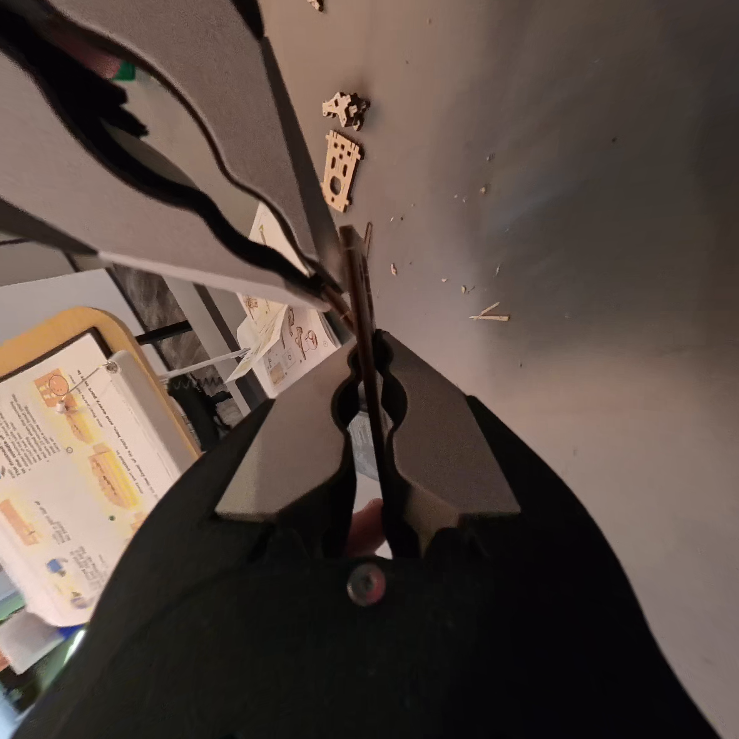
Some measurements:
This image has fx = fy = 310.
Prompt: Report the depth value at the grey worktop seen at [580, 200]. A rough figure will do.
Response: Around 6 inches.

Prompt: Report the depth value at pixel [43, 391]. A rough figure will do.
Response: Around 13 inches.

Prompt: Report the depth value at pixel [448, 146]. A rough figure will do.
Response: Around 7 inches.

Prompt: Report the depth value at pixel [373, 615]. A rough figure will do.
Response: Around 2 inches.

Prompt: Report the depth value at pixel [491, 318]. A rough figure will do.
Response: Around 8 inches.

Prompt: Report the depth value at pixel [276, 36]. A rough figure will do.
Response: Around 9 inches.

